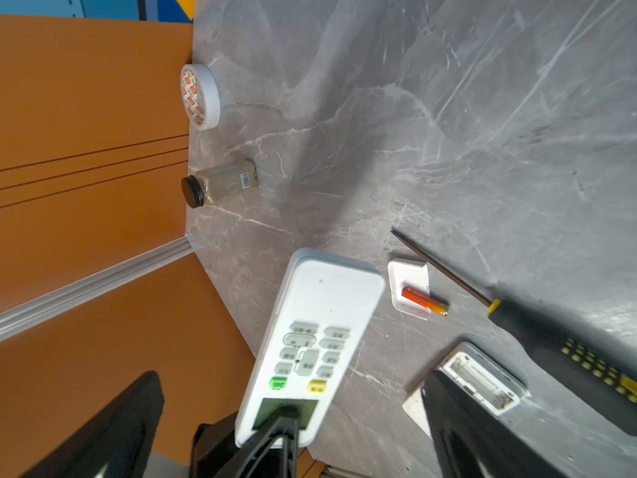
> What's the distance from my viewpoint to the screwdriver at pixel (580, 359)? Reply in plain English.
Looks like 19.4cm.
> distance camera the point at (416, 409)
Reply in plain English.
Depth: 32.6cm.
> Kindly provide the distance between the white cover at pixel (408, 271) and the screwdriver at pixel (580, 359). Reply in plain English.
Roughly 12.4cm in a straight line.
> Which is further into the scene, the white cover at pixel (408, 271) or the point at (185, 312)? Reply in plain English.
the point at (185, 312)
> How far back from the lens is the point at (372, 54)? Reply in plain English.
22.6cm from the camera.
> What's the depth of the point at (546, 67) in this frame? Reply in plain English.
I'd estimate 16.5cm.
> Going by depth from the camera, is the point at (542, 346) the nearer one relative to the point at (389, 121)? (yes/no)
yes
